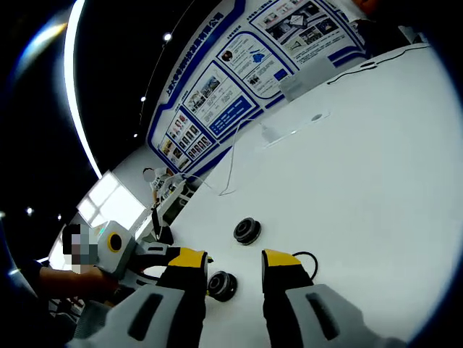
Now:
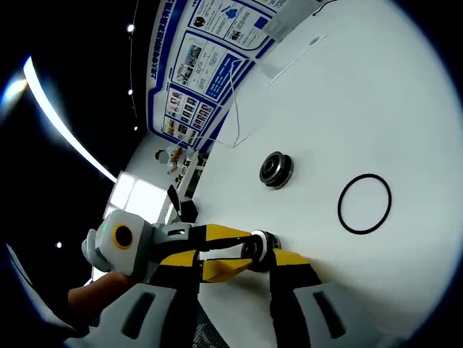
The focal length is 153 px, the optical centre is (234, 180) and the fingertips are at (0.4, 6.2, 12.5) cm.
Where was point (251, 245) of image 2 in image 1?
[215, 280]
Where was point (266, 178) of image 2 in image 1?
[238, 236]
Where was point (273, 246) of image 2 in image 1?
[231, 285]
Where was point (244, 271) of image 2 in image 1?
[207, 297]
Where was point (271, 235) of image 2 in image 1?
[232, 276]
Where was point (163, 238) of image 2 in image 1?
[143, 252]
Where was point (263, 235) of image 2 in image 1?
[226, 276]
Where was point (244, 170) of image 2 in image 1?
[222, 221]
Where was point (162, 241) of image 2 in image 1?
[142, 254]
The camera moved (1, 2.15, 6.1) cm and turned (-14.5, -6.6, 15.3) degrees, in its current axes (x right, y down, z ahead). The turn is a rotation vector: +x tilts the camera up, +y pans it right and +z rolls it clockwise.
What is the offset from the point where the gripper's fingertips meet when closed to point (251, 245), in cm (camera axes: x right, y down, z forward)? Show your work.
In image 1: (215, 280)
Lens distortion: too large to triangulate
Depth by eye ≈ 13.6 cm
Right of the camera ≈ 1.6 cm
Down from the camera ≈ 6.2 cm
Offset = (right, down, depth) - fingertips = (1.6, 6.2, 13.6) - (0.4, 6.2, 12.5) = (1.2, 0.0, 1.1) cm
If I closed now, would that point be between the fingertips? maybe
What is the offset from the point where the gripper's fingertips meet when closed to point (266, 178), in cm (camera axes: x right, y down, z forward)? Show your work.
In image 1: (238, 236)
Lens distortion: too large to triangulate
Depth by eye ≈ 17.3 cm
Right of the camera = (x - centre x) · depth / focal length = (266 - 234) · 17.3 / 153 = 3.6 cm
Down from the camera = (y - centre y) · depth / focal length = (178 - 180) · 17.3 / 153 = -0.2 cm
Offset = (right, down, depth) - fingertips = (3.6, -0.2, 17.3) - (0.4, 6.2, 12.5) = (3.2, -6.4, 4.8) cm
If I closed now, would that point be between the fingertips? no
